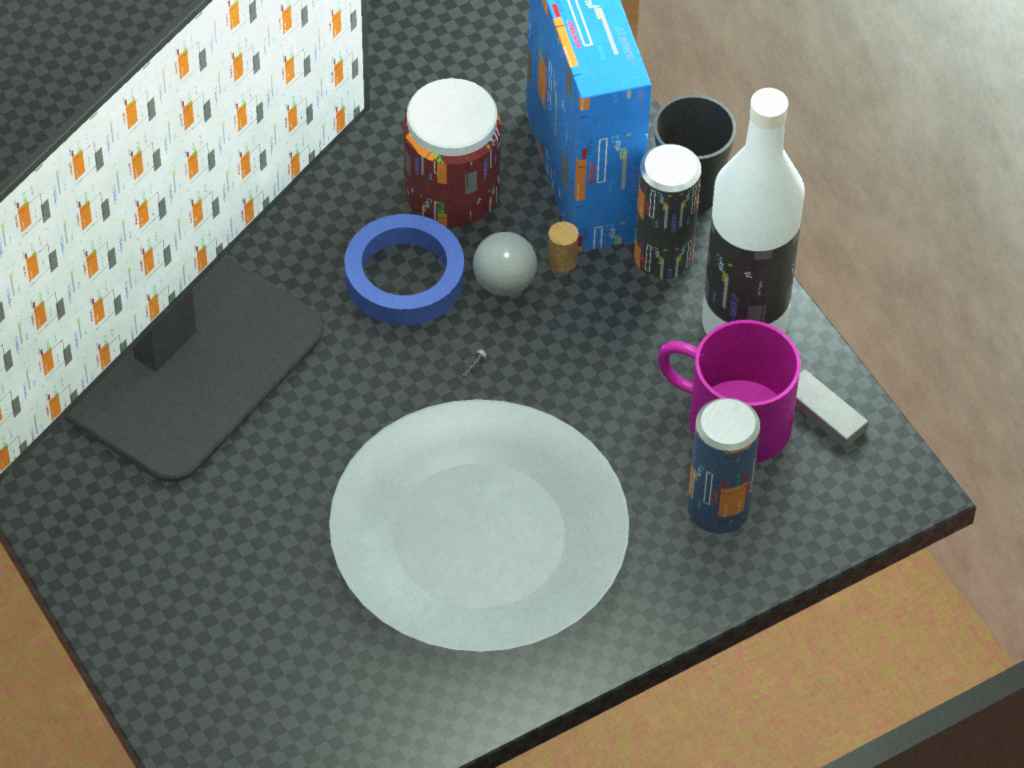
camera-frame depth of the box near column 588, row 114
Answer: 10.0ft
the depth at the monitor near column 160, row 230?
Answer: 9.6ft
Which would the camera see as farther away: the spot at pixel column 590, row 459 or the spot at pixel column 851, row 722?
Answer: The spot at pixel column 851, row 722
